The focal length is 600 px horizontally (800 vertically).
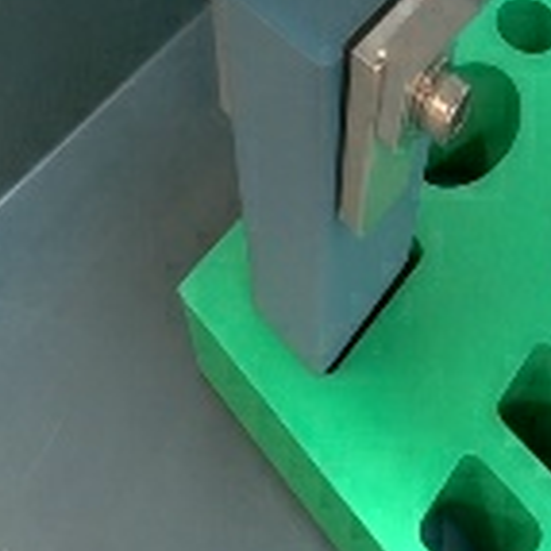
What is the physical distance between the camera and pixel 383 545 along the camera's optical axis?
0.587ft

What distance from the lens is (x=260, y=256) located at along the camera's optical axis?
17.4 centimetres

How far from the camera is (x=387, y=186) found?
0.450ft

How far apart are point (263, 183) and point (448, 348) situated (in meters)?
0.088

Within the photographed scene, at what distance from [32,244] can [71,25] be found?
81 millimetres

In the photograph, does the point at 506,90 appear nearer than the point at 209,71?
Yes

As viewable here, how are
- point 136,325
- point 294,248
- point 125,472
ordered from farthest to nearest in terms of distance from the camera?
1. point 136,325
2. point 125,472
3. point 294,248

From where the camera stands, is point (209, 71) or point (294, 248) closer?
point (294, 248)

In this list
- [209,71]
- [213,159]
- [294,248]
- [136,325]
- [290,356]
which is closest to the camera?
[294,248]

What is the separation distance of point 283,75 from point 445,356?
4.30 inches

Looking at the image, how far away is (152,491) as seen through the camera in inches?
9.30

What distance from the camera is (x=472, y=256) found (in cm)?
21.6

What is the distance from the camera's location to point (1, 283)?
277 mm

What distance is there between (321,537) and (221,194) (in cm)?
13.0

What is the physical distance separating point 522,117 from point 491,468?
112 mm

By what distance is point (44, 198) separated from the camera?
29.5 cm

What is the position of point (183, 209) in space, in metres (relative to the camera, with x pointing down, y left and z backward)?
(-0.024, 0.044, -0.289)

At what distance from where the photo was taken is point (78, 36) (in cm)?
29.2

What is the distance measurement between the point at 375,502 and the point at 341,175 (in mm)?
85

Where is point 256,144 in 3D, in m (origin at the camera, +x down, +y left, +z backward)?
(-0.023, 0.005, -0.143)

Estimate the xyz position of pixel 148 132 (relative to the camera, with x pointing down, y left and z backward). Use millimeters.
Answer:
(-55, 65, -309)

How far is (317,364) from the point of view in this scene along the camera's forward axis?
19.3 cm

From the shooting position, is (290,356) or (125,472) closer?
(290,356)
